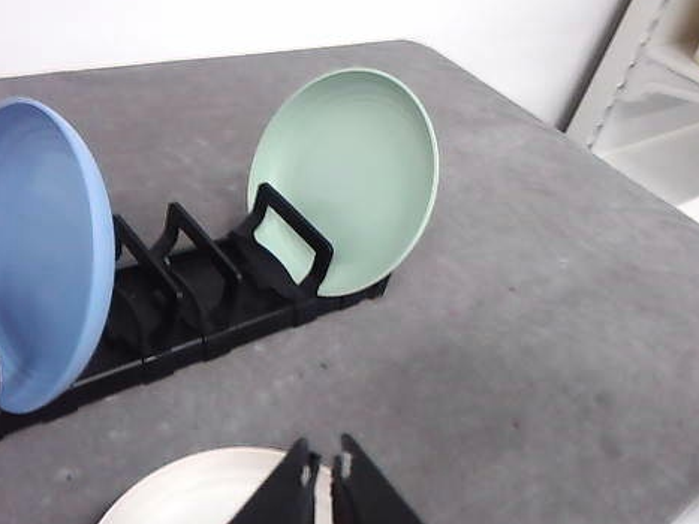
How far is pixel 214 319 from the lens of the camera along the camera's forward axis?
0.543 meters

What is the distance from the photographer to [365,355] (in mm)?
590

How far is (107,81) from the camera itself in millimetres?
844

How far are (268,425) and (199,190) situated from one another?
0.306 meters

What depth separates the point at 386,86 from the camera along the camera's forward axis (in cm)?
59.0

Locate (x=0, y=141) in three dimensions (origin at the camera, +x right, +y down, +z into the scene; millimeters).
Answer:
(-240, -83, 466)

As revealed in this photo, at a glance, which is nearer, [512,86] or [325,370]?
[325,370]

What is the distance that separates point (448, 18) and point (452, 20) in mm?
17

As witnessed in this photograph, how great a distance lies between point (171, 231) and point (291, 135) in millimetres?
152

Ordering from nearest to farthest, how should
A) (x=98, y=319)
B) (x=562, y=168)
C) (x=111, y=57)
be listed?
(x=98, y=319), (x=111, y=57), (x=562, y=168)

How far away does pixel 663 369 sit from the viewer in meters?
0.682

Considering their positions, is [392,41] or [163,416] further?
[392,41]

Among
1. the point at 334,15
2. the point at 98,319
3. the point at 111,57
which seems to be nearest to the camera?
the point at 98,319

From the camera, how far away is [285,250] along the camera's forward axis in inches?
24.73

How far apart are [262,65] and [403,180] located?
49.8 centimetres

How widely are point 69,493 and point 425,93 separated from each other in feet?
2.648

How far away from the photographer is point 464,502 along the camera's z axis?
499 mm

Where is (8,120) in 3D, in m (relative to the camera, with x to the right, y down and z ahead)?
(-0.227, -0.094, 0.452)

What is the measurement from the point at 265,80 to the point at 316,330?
488mm

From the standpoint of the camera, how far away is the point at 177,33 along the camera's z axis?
926 millimetres

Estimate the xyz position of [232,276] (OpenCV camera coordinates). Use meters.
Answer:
(-0.091, 0.011, 0.525)

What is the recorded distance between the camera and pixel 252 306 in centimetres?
57.6

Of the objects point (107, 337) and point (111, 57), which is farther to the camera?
point (111, 57)
